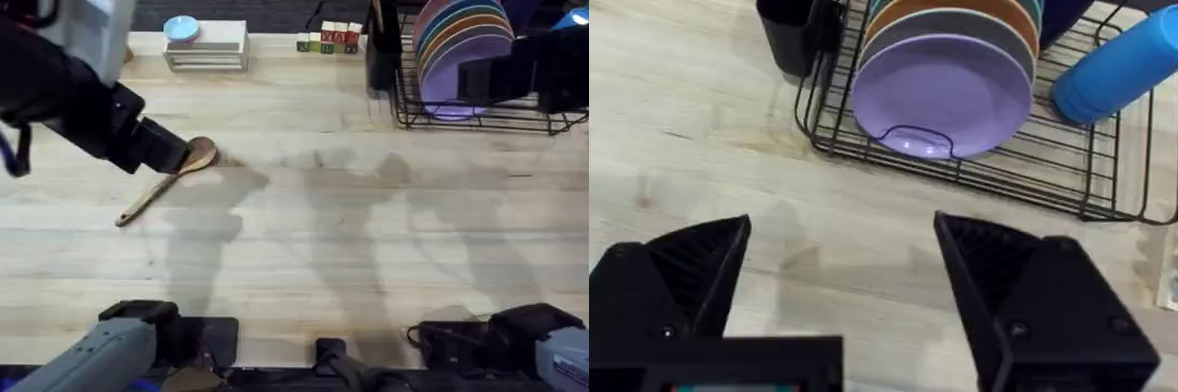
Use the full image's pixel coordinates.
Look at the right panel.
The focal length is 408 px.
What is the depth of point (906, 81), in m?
0.409
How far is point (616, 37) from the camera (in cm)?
49.5
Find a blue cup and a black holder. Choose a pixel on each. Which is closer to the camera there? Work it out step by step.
Blue cup: at (1120, 64), depth ≈ 41.3 cm
Black holder: at (793, 31), depth ≈ 37.5 cm
Compare the depths: 37.5 < 41.3
Closer to the camera: black holder
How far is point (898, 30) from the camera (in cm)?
36.0
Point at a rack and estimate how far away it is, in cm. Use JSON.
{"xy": [843, 142], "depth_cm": 47.5}
